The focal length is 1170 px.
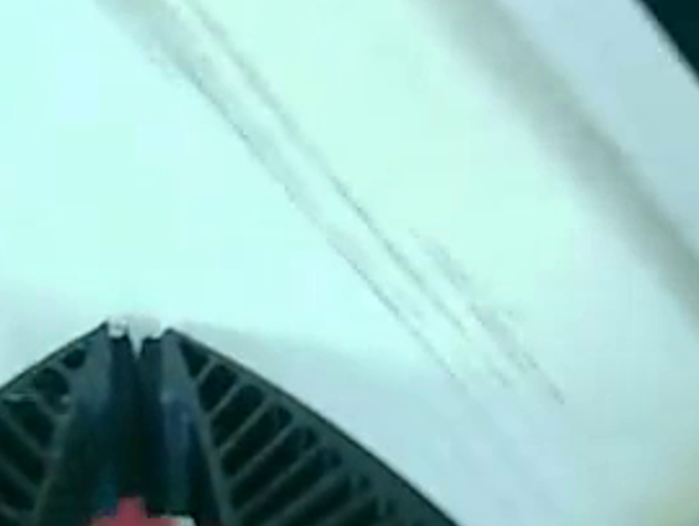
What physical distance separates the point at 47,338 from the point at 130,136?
0.024 m

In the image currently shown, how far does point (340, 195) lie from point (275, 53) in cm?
1.7

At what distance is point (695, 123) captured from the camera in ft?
0.415

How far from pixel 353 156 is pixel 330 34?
1.3 cm

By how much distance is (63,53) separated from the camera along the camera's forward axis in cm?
11.4

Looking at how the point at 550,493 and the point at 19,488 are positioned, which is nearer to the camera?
the point at 19,488

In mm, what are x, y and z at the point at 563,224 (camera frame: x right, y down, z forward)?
(23, -4, 129)

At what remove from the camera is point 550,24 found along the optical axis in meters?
0.120

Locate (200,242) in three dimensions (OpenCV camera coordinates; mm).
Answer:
(-16, -2, 124)

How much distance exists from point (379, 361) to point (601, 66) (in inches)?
1.54

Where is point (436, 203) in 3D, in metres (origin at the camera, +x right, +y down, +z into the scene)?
(0.009, -0.006, 0.126)

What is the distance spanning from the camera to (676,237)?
0.131 meters

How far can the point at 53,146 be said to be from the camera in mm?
117

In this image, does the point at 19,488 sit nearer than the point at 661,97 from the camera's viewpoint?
Yes

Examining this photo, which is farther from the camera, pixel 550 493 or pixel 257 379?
pixel 550 493

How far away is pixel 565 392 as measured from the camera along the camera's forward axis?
13.5cm

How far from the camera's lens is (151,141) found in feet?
0.391

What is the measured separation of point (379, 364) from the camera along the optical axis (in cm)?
13.1

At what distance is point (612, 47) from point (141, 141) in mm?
49

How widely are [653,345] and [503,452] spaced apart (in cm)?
2.0

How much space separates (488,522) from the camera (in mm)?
140
